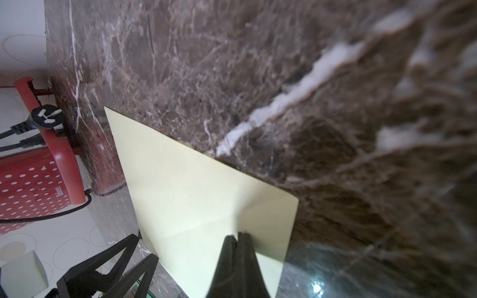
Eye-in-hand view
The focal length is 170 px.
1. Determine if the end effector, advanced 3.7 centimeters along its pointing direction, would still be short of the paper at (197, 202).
No
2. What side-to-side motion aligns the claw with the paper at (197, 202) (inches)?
1.1 inches to the left, roughly.
